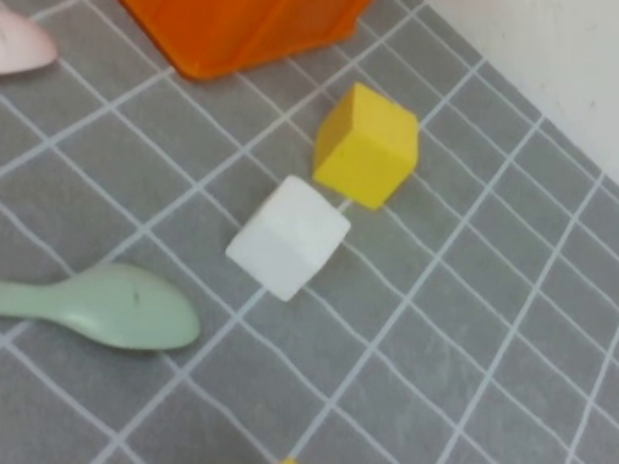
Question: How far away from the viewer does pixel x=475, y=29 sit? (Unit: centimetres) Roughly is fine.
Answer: roughly 65 centimetres

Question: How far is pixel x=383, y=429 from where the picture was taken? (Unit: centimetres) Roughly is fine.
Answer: roughly 41 centimetres

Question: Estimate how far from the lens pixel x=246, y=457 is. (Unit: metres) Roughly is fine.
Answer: roughly 0.37 metres

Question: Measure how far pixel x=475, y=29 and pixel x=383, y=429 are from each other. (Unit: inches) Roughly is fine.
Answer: roughly 13 inches

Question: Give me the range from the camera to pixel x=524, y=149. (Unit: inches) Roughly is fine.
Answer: roughly 24 inches

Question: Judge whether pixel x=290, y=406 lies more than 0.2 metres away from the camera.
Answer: yes

